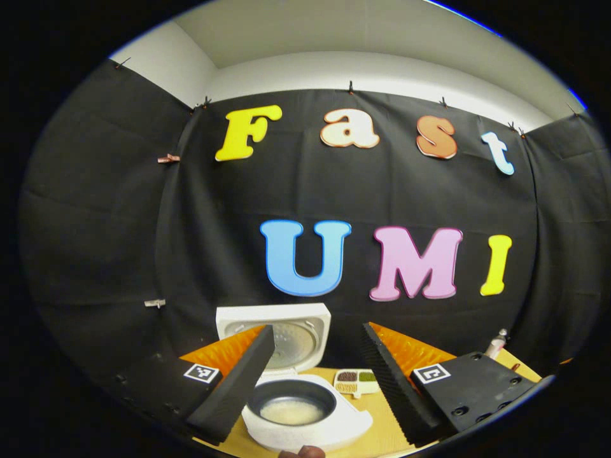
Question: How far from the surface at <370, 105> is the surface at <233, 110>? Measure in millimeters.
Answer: It's about 702 millimeters.

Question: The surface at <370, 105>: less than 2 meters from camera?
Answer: yes

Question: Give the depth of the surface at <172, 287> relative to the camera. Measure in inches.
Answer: The surface at <172, 287> sits about 29.1 inches away.

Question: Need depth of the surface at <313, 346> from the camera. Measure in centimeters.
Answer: I'd estimate 41.6 centimeters.

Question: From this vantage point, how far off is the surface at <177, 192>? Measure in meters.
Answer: Maybe 0.811 meters.

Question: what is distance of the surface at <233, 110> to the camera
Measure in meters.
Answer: About 0.870 meters.

